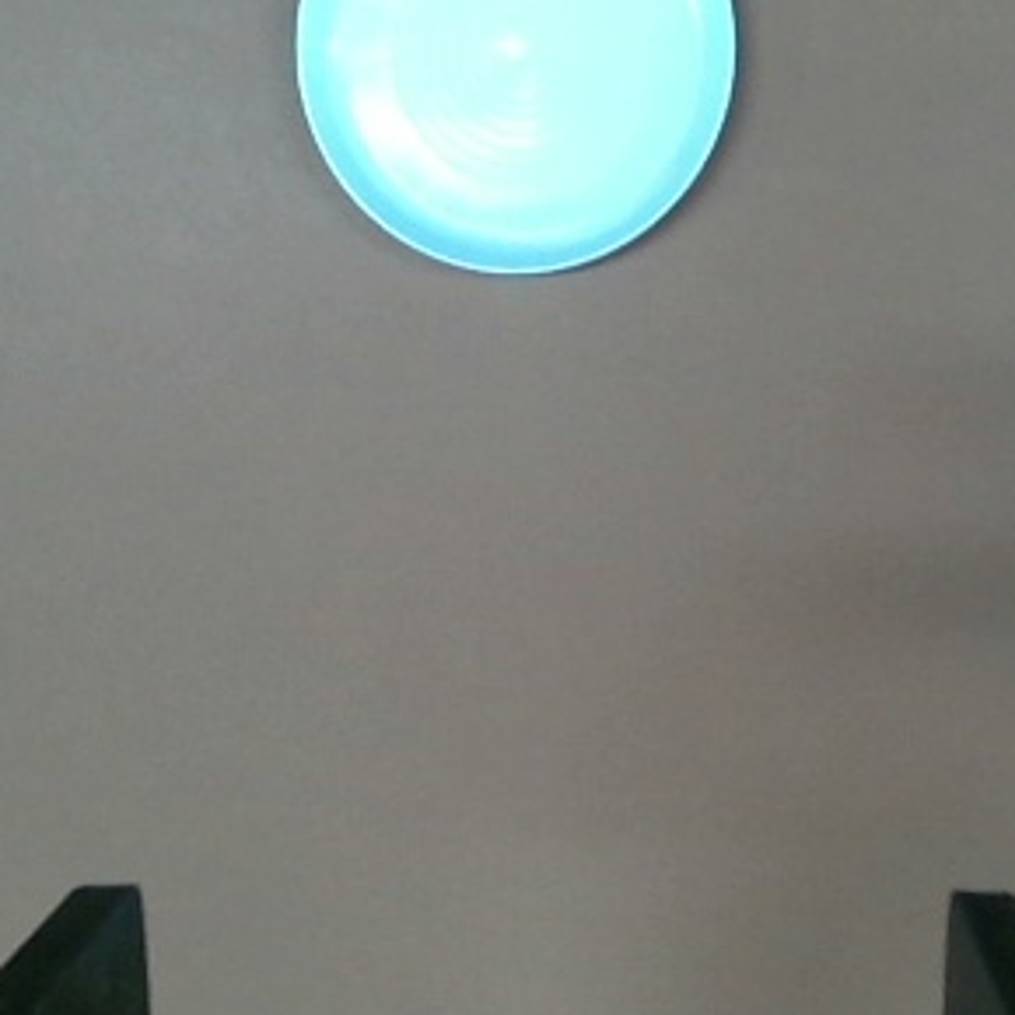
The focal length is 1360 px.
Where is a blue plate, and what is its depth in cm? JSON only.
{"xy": [516, 1], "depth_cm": 57.5}
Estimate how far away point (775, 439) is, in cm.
60.8
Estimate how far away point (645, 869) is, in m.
0.644
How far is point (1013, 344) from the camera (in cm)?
59.6
